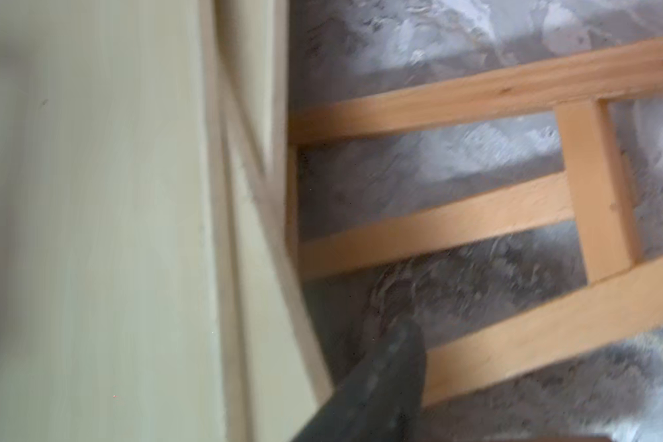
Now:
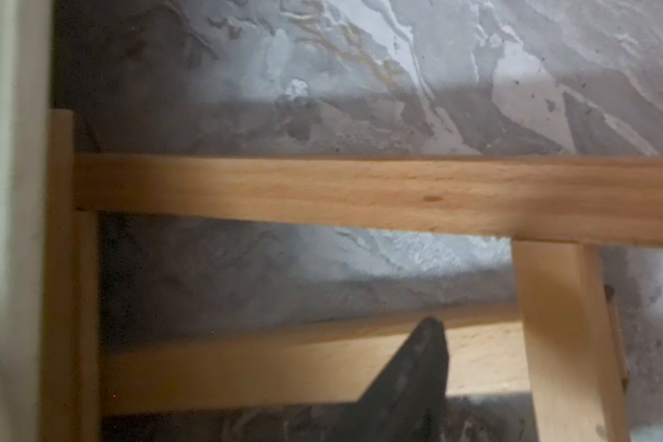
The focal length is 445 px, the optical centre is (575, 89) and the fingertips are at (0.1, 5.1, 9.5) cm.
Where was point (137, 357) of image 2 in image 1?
[322, 239]
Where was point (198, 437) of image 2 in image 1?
[355, 304]
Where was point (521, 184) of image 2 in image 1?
[559, 70]
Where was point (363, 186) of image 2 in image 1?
[464, 92]
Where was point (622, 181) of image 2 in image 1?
[620, 56]
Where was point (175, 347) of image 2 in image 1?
[345, 231]
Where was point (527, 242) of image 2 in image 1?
[564, 104]
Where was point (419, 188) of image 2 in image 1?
[498, 85]
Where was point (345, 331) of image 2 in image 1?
[453, 204]
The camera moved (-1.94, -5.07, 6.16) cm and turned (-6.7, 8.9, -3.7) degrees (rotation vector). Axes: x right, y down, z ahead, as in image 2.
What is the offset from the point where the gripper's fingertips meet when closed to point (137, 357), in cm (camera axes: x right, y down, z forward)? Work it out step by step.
In image 1: (322, 239)
Lens distortion: small
With the camera's turn undone = (322, 239) rotated by (6.7, -8.9, 3.7) degrees = (223, 176)
Disparity in y = 176 - 357 = -181 px
Pixels from centre = 176 - 89 = 87 px
Depth = (focal length * move down - pixels from centre * move ahead) / disparity = (445 * (-5.07) - 87 * 6.16) / (-181) = (-2256.15 - 535.92) / (-181) = -2792.07 / (-181) = 15.4 cm
Right of the camera ≈ -15.2 cm
Down from the camera ≈ 8.7 cm
Offset = (right, down, depth) - fingertips = (-15.2, 8.7, 15.4) - (0.1, 5.1, 9.5) = (-15.3, 3.6, 5.9) cm
Between the fingers? no
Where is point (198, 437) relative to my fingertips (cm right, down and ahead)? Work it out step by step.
In image 1: (355, 304)
Lens distortion: small
With the camera's turn undone = (355, 304) rotated by (6.7, -8.9, 3.7) degrees = (262, 243)
Disparity in y = 243 - 437 = -194 px
Pixels from centre = 243 - 89 = 154 px
Depth = (focal length * move down - pixels from centre * move ahead) / disparity = (445 * (-5.07) - 154 * 6.16) / (-194) = (-2256.15 - 948.64) / (-194) = -3204.79 / (-194) = 16.5 cm
Right of the camera ≈ -14.0 cm
Down from the camera ≈ 12.1 cm
Offset = (right, down, depth) - fingertips = (-14.0, 12.1, 16.5) - (0.1, 5.1, 9.5) = (-14.1, 7.0, 7.0) cm
Between the fingers? no
